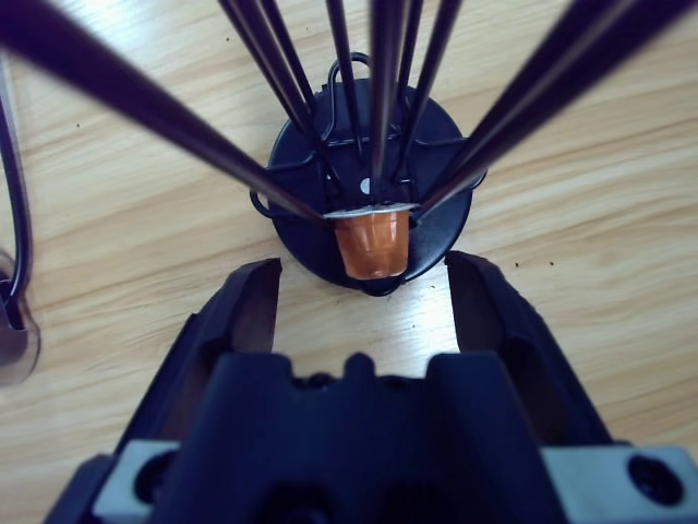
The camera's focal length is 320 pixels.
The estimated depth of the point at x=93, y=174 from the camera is 18.7 centimetres.
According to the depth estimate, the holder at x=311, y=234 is 17.6 centimetres from the camera.
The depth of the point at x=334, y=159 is 17.1 centimetres.
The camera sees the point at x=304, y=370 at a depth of 18.9 centimetres.
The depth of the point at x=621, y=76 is 17.2 centimetres.
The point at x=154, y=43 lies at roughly 18.0 centimetres from the camera.
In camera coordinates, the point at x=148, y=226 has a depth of 18.8 centimetres.
